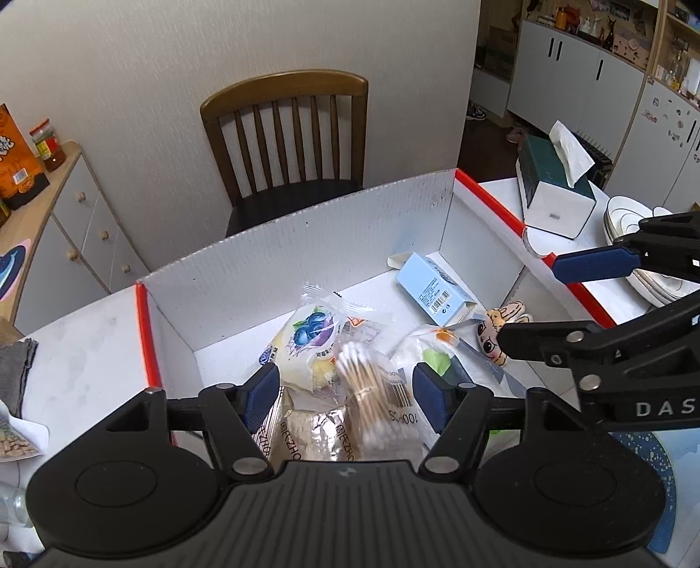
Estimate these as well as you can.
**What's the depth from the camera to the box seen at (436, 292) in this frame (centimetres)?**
I'd estimate 27.1 centimetres.

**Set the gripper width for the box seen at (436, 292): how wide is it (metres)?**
0.036 metres, roughly.

